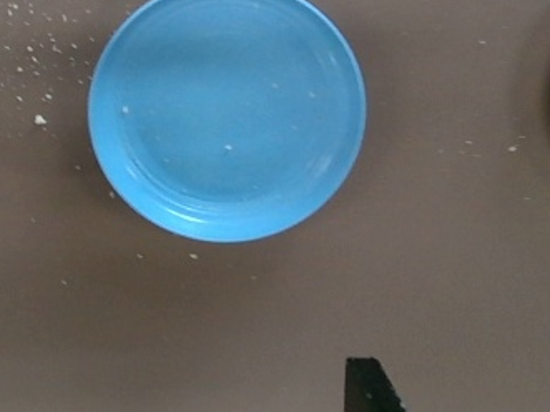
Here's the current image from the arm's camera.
Operator: State whether the fingertips appear to the right or left of the blue plate at (228, 95) in the image.
A) right
B) left
Robot: B
Operator: If the gripper travels 500 mm the way it's pointing, do its fingertips pass the point level with the blue plate at (228, 95)?
A) No
B) Yes
Robot: B
Operator: Quick question: up or down in the image to get the gripper closer to the blue plate at (228, 95)?
A) down
B) up
Robot: B
